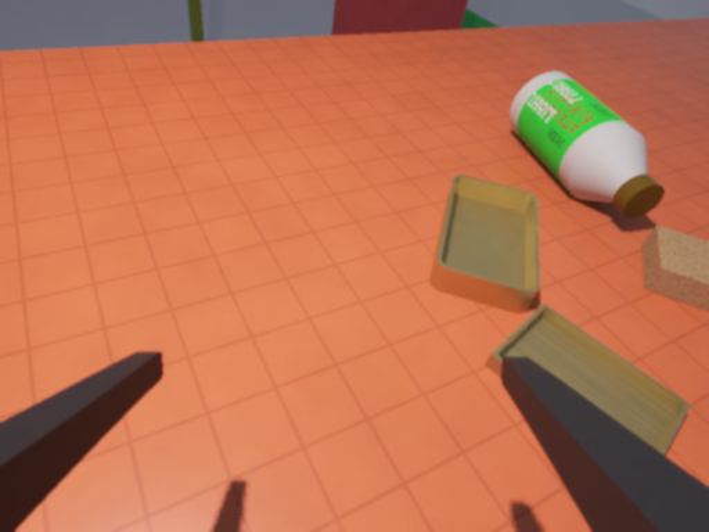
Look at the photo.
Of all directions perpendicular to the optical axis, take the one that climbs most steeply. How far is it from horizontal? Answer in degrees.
46°
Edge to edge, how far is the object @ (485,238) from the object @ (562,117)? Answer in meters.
0.042 metres
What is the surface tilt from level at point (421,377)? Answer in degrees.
0°
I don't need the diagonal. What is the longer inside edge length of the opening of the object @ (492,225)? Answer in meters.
0.102 metres
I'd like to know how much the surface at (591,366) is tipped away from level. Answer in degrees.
0°
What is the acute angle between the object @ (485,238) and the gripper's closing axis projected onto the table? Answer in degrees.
76°
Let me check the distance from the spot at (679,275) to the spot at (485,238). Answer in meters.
0.122 metres
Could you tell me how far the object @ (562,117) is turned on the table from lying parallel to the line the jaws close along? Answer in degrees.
74°
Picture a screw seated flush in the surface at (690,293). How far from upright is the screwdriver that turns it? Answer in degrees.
90°
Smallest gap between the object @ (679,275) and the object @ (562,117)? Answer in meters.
0.013 metres
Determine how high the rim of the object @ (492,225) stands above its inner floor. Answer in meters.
0.017 metres
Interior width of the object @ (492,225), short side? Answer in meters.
0.057 metres
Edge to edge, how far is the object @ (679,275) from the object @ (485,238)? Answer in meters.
0.079 metres
